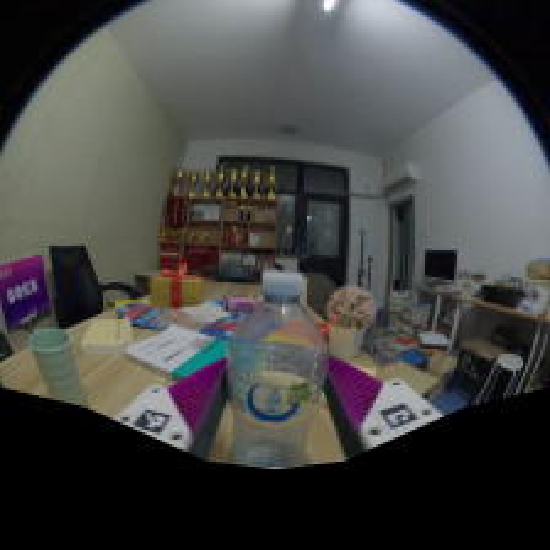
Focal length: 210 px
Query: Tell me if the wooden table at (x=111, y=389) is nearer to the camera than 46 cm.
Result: yes
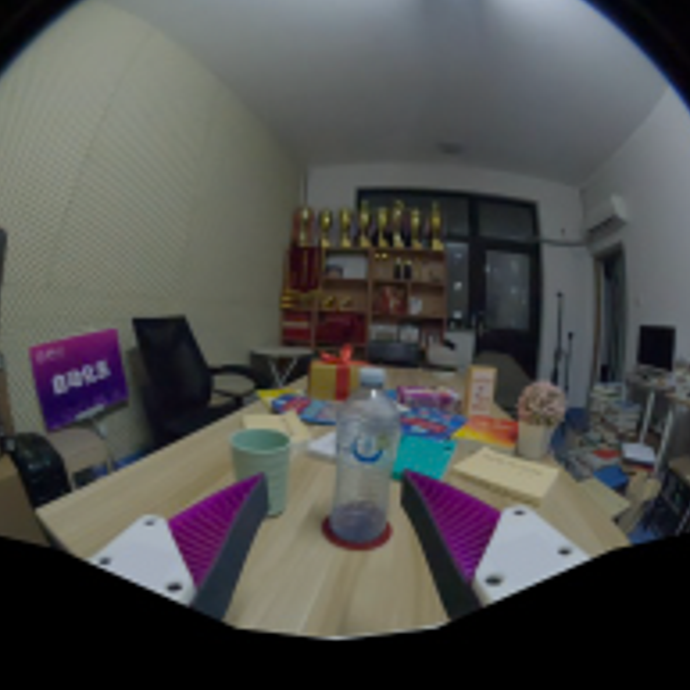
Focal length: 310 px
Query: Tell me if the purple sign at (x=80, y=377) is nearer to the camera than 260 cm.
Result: yes
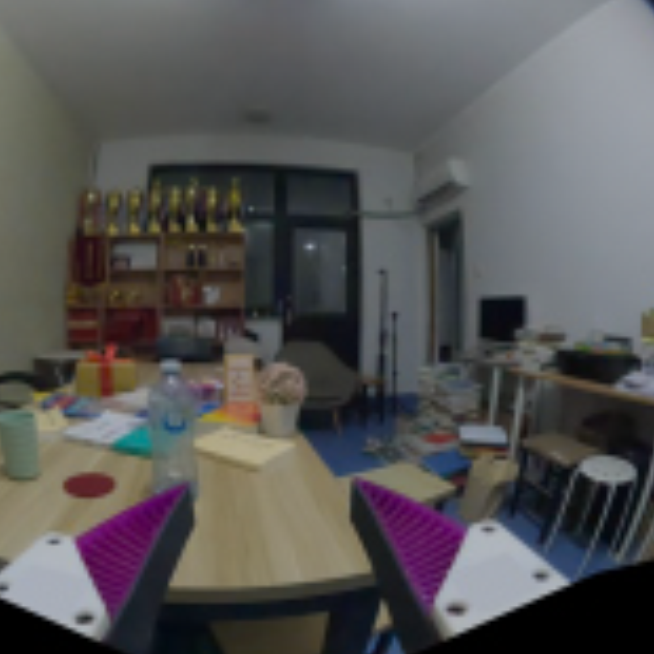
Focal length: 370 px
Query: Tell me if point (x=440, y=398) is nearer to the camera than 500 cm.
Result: yes
